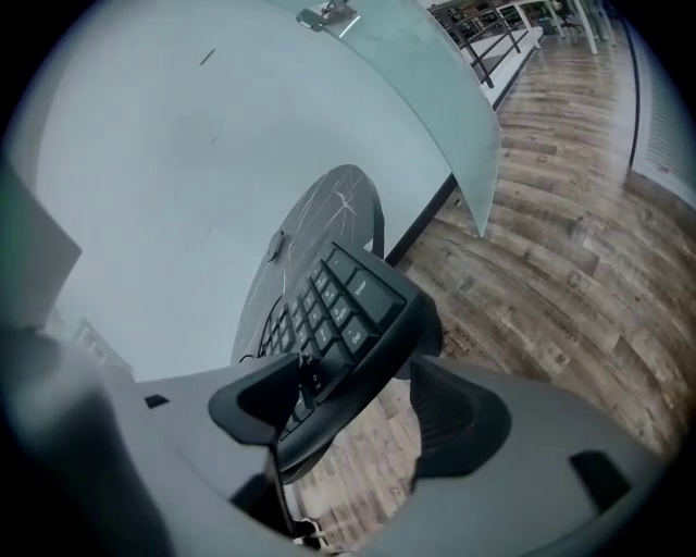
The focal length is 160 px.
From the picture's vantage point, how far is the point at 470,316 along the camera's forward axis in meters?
0.63

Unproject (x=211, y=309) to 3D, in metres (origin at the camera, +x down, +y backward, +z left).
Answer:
(0.198, -0.767, 0.811)

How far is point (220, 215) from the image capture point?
0.58 meters

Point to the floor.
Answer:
[545,249]

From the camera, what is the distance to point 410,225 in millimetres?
937

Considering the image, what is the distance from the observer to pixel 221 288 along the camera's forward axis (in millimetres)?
736

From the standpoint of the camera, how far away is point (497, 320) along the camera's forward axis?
0.54 meters

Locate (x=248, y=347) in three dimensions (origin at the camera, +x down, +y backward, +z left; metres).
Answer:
(0.175, -0.340, 0.251)

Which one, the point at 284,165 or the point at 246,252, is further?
the point at 246,252

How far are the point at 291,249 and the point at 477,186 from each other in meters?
0.83

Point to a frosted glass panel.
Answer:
(434, 97)

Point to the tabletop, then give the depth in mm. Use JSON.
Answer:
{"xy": [338, 201], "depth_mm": 240}

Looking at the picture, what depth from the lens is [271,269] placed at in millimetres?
449

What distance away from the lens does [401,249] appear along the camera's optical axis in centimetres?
100.9

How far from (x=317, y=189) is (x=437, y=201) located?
2.738ft

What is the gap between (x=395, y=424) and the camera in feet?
2.21

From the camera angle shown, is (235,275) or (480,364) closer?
(480,364)

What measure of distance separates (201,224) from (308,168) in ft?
1.75

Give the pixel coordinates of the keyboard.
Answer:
(343,305)

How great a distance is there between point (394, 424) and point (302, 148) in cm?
138.2

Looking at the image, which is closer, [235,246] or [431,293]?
[235,246]
